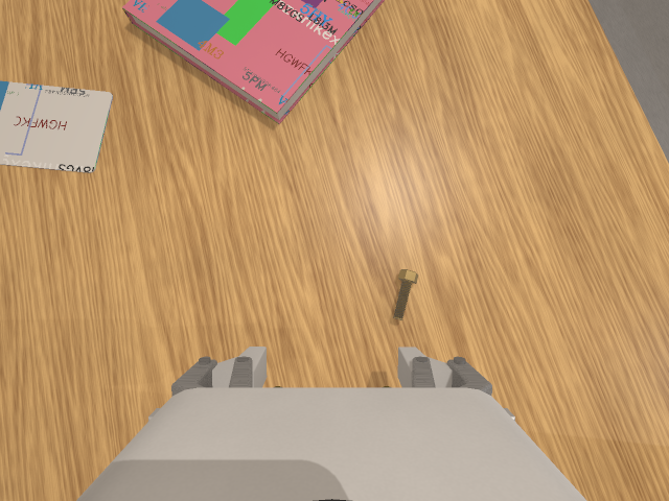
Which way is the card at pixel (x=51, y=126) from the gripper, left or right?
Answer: left
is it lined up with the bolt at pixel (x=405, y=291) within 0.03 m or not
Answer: No
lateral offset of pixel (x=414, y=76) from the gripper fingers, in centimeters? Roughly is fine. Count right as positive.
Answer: +5
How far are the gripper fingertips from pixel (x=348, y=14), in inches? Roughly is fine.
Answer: 8
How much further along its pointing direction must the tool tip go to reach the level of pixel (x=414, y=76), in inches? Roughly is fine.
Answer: 3
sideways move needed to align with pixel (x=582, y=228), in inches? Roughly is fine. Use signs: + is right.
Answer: +6
